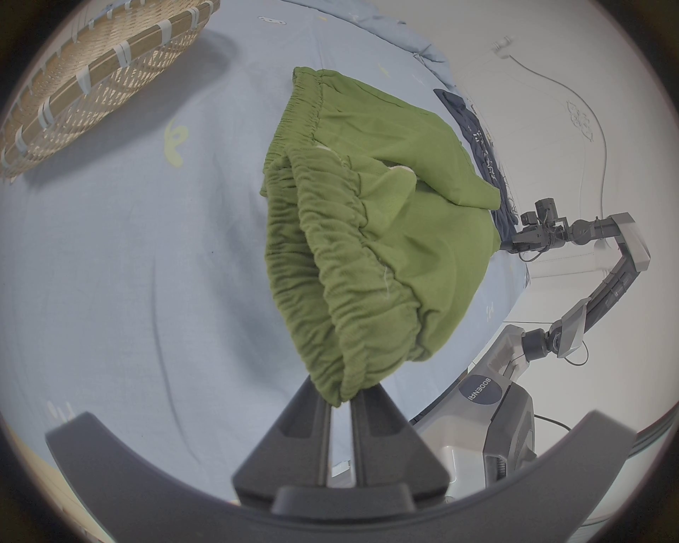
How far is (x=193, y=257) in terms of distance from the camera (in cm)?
9.4

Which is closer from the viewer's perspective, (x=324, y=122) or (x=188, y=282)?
(x=188, y=282)

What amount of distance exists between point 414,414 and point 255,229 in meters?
0.251

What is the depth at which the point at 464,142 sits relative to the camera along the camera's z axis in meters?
0.408

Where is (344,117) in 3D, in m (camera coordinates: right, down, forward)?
(0.005, -0.164, 0.160)

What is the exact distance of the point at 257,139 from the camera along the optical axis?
0.121 m

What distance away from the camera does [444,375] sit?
0.207m

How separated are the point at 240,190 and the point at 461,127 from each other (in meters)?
0.676

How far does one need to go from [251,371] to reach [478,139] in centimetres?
92.3

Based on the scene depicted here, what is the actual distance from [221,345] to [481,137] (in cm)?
95.0

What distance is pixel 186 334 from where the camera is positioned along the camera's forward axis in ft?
0.284

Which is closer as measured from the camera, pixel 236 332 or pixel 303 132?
pixel 236 332

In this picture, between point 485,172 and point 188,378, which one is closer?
point 188,378

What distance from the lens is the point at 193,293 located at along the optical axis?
0.302 ft

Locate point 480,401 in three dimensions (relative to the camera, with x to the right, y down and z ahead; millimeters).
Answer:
(211, 195, 195)

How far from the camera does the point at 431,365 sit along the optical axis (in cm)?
19.4

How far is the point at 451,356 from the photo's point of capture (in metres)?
0.219

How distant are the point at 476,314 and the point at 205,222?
39.1 cm

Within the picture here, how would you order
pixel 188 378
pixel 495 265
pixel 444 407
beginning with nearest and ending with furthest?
pixel 188 378
pixel 444 407
pixel 495 265

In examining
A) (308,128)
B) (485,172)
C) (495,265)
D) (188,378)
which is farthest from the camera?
(485,172)

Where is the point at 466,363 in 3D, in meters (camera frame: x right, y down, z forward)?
(0.209, 0.151, 0.245)

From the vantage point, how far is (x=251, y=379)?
102 mm

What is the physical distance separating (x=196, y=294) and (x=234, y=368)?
52 mm
